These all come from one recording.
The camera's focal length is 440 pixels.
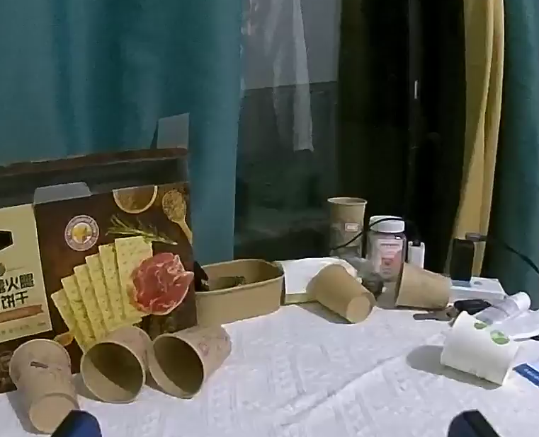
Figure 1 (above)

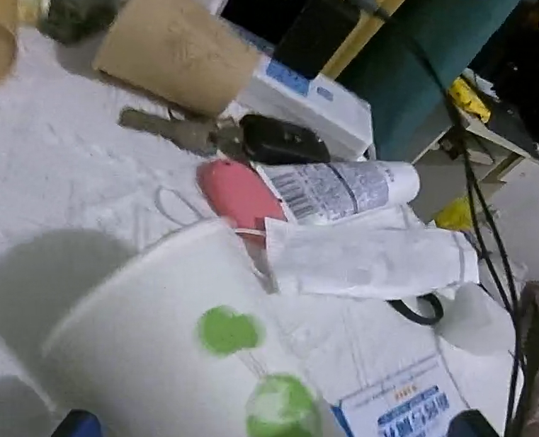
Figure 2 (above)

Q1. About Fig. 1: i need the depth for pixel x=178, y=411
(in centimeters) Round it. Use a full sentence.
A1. From the lens, pixel x=178, y=411 is about 41 cm away.

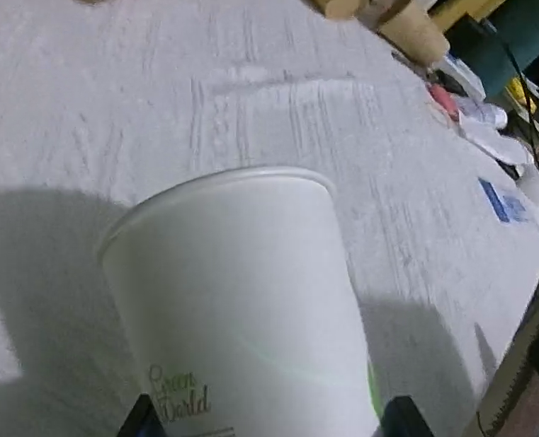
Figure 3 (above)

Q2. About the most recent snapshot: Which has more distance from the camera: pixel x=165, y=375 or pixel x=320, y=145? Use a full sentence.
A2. When pixel x=320, y=145 and pixel x=165, y=375 are compared by camera distance, the farther is pixel x=320, y=145.

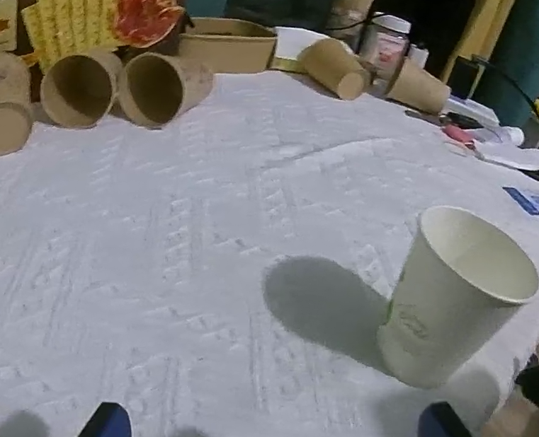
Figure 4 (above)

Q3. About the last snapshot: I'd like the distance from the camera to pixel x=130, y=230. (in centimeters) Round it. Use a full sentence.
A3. The camera sees pixel x=130, y=230 at a depth of 28 cm.

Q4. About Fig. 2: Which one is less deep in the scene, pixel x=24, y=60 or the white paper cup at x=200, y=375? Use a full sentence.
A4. Of pixel x=24, y=60 and the white paper cup at x=200, y=375, the shallower in depth is the white paper cup at x=200, y=375.

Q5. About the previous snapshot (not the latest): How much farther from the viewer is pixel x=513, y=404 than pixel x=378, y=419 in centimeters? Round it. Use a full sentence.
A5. The range offset of pixel x=513, y=404 beyond pixel x=378, y=419 is 86 cm.

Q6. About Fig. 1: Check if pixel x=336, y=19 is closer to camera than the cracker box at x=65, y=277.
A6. No

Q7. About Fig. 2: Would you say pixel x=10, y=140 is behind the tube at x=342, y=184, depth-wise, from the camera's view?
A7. No

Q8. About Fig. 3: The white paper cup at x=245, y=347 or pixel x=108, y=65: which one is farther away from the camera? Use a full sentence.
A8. Of the white paper cup at x=245, y=347 and pixel x=108, y=65, the camera is farther from pixel x=108, y=65.

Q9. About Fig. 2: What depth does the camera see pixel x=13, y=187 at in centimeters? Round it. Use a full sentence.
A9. Pixel x=13, y=187 lies at roughly 17 cm from the camera.

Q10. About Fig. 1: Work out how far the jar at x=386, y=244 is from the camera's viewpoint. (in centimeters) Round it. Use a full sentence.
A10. The depth of the jar at x=386, y=244 is 77 cm.

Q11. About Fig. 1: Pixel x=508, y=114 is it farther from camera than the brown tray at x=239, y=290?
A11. Yes

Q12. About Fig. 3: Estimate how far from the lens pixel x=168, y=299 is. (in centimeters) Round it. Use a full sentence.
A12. Relative to the camera, pixel x=168, y=299 sits at a depth of 9 cm.

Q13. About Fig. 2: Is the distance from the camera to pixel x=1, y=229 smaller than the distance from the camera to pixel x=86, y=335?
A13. No

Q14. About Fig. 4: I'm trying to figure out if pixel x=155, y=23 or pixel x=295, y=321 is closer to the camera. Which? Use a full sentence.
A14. Checking pixel x=155, y=23 against pixel x=295, y=321, the one with less depth is pixel x=295, y=321.

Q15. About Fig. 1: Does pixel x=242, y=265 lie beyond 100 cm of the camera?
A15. No

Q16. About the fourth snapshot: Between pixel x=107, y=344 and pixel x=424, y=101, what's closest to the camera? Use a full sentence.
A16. Looking at pixel x=107, y=344 and pixel x=424, y=101, the camera sits closer to pixel x=107, y=344.

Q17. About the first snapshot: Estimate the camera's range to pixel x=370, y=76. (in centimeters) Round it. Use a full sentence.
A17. In camera coordinates, pixel x=370, y=76 has a depth of 133 cm.

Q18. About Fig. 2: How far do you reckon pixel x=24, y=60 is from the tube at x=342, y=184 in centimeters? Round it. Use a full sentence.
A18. The tube at x=342, y=184 lies at a distance from pixel x=24, y=60 of about 22 cm.

